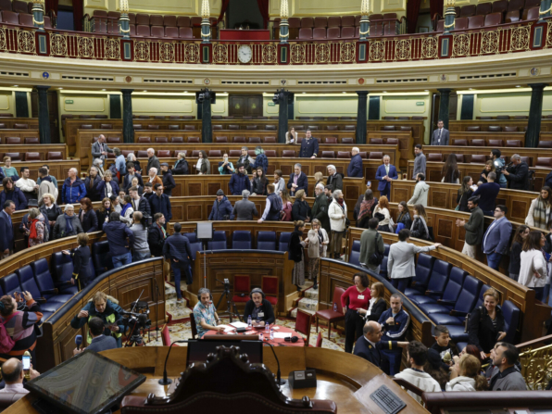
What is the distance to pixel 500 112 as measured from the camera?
15472 millimetres

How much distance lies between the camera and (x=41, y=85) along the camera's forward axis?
1296cm

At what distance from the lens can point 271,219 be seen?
9073mm

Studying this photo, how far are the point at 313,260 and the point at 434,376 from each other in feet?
15.3

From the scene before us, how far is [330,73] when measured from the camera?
14.4 meters

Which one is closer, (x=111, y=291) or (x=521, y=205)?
(x=111, y=291)

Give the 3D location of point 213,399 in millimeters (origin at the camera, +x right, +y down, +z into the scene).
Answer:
(-279, 857, 2057)

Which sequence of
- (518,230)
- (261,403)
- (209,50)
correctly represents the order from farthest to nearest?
(209,50) > (518,230) > (261,403)

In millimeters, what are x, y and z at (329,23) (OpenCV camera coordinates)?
(1912, -6614, 16833)

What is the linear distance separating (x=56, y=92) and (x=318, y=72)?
9028 mm

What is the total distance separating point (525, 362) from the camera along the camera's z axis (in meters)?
4.23

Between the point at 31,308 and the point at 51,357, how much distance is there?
856 millimetres

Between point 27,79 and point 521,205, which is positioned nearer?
point 521,205

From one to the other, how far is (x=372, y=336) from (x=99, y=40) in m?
12.6

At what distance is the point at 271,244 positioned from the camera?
8753 mm

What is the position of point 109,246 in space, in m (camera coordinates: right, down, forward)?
(-2.63, 0.63, 7.24)

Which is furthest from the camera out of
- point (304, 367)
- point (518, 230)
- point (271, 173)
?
point (271, 173)

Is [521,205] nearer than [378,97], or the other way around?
[521,205]

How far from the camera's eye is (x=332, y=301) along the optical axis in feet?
23.8

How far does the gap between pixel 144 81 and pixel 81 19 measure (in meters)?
4.14

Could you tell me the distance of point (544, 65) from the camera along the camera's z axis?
11683 mm

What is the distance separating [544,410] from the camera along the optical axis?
7.57 ft

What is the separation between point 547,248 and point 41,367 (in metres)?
6.16
